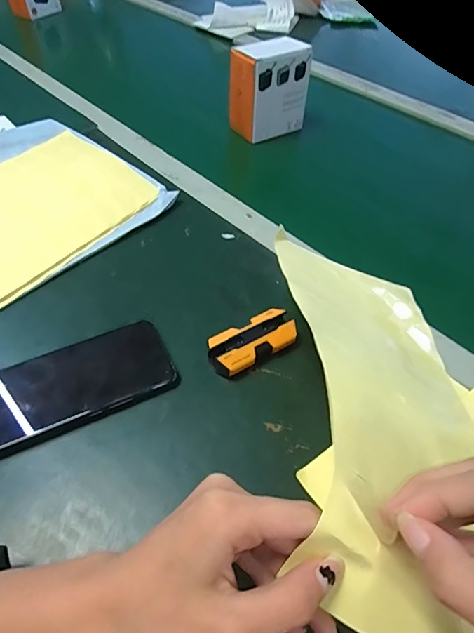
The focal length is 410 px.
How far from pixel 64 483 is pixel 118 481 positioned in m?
0.036

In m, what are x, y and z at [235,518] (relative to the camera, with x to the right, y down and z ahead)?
(0.000, 0.085, 0.174)

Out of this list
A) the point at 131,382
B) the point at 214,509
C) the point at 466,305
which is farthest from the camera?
the point at 466,305

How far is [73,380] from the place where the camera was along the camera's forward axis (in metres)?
0.330

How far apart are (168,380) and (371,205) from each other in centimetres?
72.8

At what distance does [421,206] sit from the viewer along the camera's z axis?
2.834 ft

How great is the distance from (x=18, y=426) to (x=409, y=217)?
837 millimetres

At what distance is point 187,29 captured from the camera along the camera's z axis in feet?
3.323

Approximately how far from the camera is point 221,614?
0.538 ft

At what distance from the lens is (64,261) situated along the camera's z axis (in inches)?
16.99

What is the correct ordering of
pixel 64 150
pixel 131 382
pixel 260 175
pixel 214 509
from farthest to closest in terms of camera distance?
1. pixel 260 175
2. pixel 64 150
3. pixel 131 382
4. pixel 214 509

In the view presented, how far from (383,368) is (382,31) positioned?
1105 mm

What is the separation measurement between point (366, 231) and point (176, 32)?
68.9 cm

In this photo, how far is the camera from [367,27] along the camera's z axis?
1.045 metres

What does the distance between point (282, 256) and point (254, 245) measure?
11.9cm

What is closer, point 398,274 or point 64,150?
point 64,150

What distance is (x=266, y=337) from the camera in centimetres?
35.3

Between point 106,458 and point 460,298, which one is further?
point 460,298

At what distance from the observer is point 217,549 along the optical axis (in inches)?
6.69

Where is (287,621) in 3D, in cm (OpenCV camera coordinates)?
(2.0, 12.1, 16.4)

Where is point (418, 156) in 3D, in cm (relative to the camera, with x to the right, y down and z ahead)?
(36.1, -31.7, 82.2)

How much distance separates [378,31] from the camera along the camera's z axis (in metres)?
1.045
